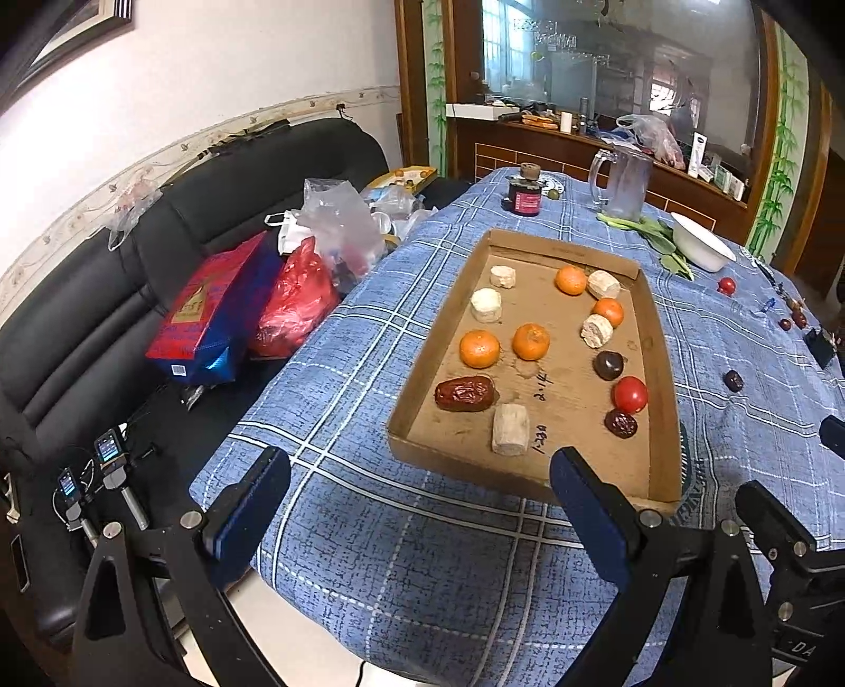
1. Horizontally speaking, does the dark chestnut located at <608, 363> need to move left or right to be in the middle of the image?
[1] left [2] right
1
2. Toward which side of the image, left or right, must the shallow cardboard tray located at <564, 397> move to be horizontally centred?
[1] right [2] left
2
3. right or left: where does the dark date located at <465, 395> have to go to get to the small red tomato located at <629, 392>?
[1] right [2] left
1
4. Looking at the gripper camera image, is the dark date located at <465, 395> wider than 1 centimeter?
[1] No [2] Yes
2
